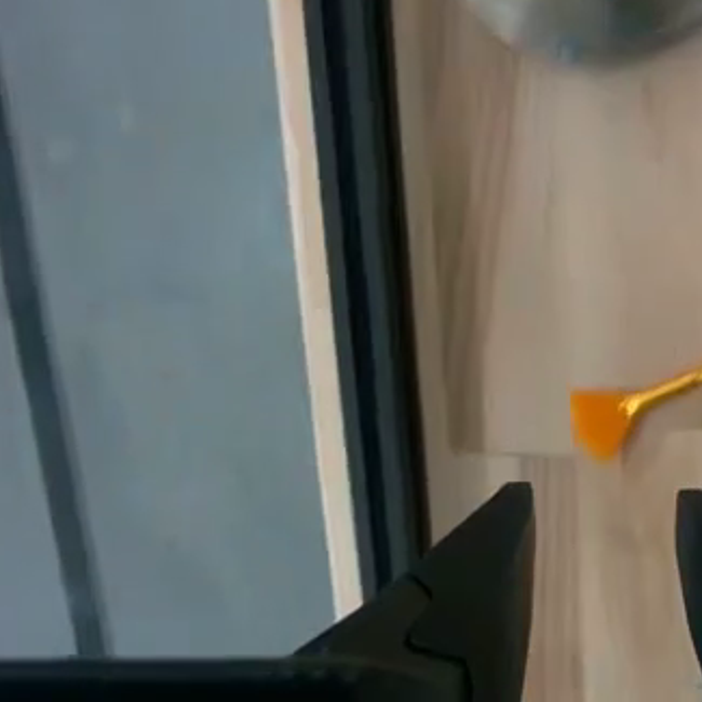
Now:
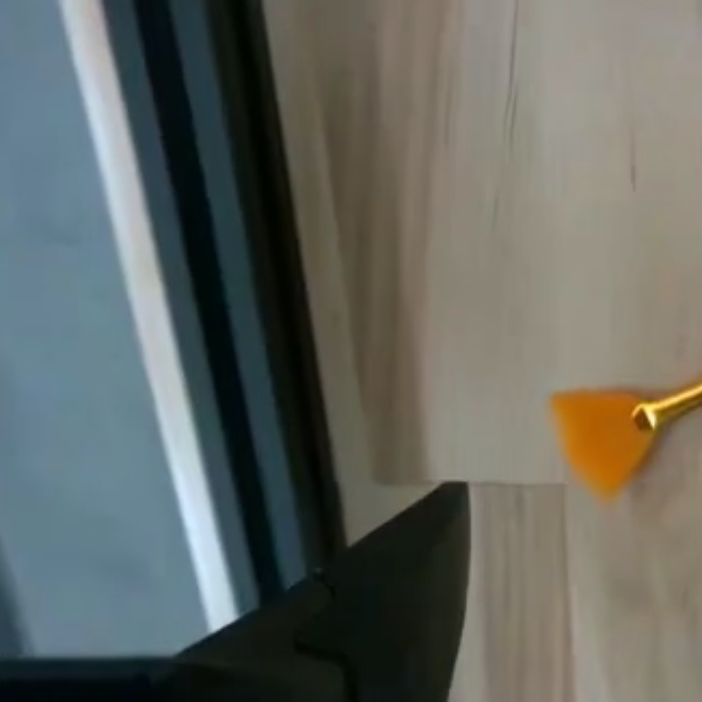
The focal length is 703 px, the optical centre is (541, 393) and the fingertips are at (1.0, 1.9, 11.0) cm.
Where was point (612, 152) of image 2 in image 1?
[609, 233]
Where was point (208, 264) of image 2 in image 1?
[360, 297]
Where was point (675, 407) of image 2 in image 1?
[647, 401]
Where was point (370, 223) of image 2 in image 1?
[457, 272]
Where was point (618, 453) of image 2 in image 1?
[610, 433]
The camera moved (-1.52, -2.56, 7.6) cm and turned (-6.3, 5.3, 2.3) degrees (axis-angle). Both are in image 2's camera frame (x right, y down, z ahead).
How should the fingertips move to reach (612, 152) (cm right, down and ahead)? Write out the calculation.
Match in image 1: (609, 233)
Lens distortion: small
Corrected for the turn = (609, 233) rotated by (6.3, -5.3, -2.3) degrees = (537, 149)
Disparity in x = 537 − 612 = -75 px
Pixels from centre = 537 − 541 = -4 px
Depth = (focal length × move right − pixels from centre × move ahead) / disparity = (703 × (-1.52) − (-4) × 7.6) / (-75) = (-1068.56 − (-30.4)) / (-75) = -1038.16 / (-75) = 13.8 cm
Right of the camera = (x − centre x) × depth / focal length = (612 − 541) × 13.8 / 703 = 1.4 cm
Down from the camera = (y − centre y) × depth / focal length = (152 − 393) × 13.8 / 703 = -4.7 cm
From the fingertips = (right, down, depth) − fingertips = (1.4, -4.7, 13.8) − (1.0, 1.9, 11.0) = (0.4, -6.6, 2.8) cm
Between the fingers? no
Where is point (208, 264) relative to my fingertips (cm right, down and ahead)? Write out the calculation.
Match in image 1: (360, 297)
Lens distortion: small
Corrected for the turn = (360, 297) rotated by (6.3, -5.3, -2.3) degrees = (278, 222)
Disparity in x = 278 − 208 = 70 px
Pixels from centre = 278 − 541 = -263 px
Depth = (focal length × move right − pixels from centre × move ahead) / disparity = (703 × (-1.52) − (-263) × 7.6) / 70 = (-1068.56 − (-1998.8)) / 70 = 930.24 / 70 = 13.3 cm
Right of the camera = (x − centre x) × depth / focal length = (208 − 541) × 13.3 / 703 = -6.3 cm
Down from the camera = (y − centre y) × depth / focal length = (264 − 393) × 13.3 / 703 = -2.4 cm
From the fingertips = (right, down, depth) − fingertips = (-6.3, -2.4, 13.3) − (1.0, 1.9, 11.0) = (-7.3, -4.3, 2.3) cm
Between the fingers? no
